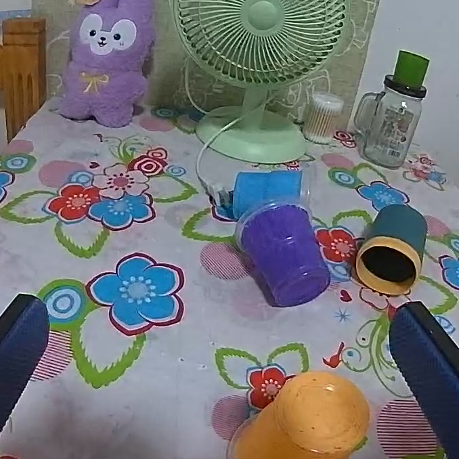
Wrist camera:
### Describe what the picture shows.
A gripper reaches over a table with a floral cloth that holds several colorful cups, a green fan, a purple plush toy and a glass jar mug.

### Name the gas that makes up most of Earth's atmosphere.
Nitrogen

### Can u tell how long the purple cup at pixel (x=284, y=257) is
I'd say 3.8 inches.

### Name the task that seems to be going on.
Picking up or sorting cups

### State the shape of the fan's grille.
The fan's grille is round.

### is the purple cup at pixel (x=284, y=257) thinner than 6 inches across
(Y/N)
Y

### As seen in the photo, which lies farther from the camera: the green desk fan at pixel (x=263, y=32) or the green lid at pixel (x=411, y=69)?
Farther: the green lid

